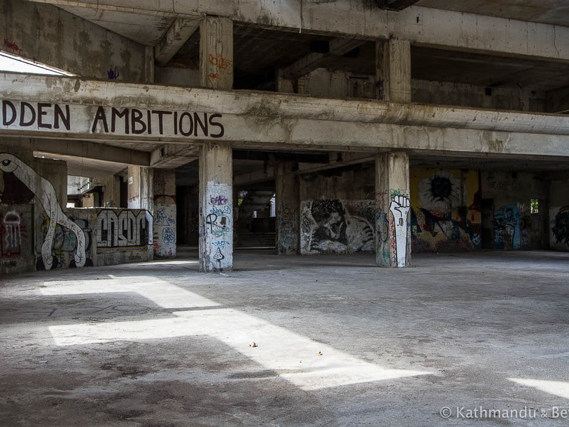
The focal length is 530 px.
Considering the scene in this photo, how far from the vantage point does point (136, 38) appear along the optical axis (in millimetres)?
17515

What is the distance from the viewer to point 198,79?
19349 millimetres

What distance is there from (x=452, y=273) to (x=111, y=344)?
11130 millimetres

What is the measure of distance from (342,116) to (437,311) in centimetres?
843

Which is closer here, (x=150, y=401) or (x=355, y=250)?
(x=150, y=401)

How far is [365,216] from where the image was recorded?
84.6 ft

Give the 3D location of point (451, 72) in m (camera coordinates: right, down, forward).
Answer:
(6.57, -5.54, 20.91)

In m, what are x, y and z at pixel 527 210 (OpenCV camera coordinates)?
(13.01, -0.17, 28.42)

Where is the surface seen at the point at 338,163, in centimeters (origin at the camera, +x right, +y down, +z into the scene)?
(207, -189, 2026)

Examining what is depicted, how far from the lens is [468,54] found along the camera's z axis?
1877cm

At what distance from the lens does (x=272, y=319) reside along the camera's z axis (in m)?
7.59

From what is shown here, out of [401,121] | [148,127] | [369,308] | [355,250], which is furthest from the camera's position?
[355,250]

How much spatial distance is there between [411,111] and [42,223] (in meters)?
11.7

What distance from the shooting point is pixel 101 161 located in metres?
20.0

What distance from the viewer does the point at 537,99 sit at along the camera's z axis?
23.5 metres

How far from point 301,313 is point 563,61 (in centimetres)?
1498

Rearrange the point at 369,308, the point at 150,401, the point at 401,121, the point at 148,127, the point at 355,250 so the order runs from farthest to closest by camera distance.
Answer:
the point at 355,250
the point at 401,121
the point at 148,127
the point at 369,308
the point at 150,401

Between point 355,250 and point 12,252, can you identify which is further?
point 355,250

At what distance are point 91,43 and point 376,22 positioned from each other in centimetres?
877

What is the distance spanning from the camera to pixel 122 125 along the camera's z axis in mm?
13580

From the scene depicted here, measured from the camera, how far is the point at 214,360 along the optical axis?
5337 millimetres

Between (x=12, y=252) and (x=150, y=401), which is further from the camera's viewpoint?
(x=12, y=252)

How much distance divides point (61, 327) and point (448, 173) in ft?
75.7
